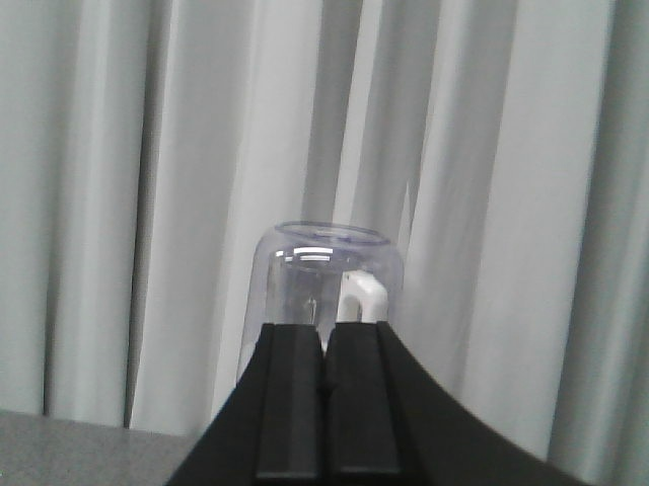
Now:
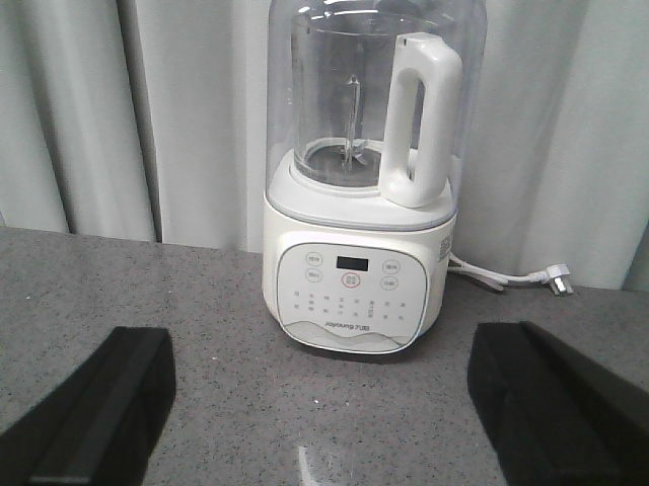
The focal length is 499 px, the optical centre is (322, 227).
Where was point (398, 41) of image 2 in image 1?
[343, 276]
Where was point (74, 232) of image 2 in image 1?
[48, 411]
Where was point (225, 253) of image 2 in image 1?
[188, 440]
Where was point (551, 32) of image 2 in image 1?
[456, 273]
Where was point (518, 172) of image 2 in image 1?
[442, 378]
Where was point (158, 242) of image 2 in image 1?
[126, 427]
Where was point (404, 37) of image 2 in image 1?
[347, 274]
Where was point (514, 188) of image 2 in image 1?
hidden
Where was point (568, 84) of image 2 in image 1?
[473, 311]
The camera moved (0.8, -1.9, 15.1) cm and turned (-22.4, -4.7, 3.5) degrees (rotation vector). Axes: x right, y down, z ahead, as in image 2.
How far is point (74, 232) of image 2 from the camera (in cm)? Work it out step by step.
Same point in image 1: (48, 411)
Lens distortion: small
Without the rotation = (48, 411) rotated by (22.4, 4.7, -3.5) degrees = (120, 219)
Shift in x = 120 − 74 = 46 px
Pixels from centre = 120 − 322 = -202 px
Depth = (focal length × move right − pixels from centre × move ahead) ÷ shift = (499 × 0.8 − (-202) × 15.1) ÷ 46 = (399.2 − (-3050.2)) ÷ 46 = 3449.4 ÷ 46 = 75.0 cm
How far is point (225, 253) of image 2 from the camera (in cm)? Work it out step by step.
Same point in image 1: (188, 440)
Lens distortion: small
Without the rotation = (188, 440) rotated by (22.4, 4.7, -3.5) degrees = (247, 237)
Shift in x = 247 − 225 = 22 px
Pixels from centre = 247 − 322 = -75 px
Depth = (focal length × move right − pixels from centre × move ahead) ÷ shift = (499 × 0.8 − (-75) × 15.1) ÷ 22 = (399.2 − (-1132.5)) ÷ 22 = 1531.7 ÷ 22 = 69.6 cm
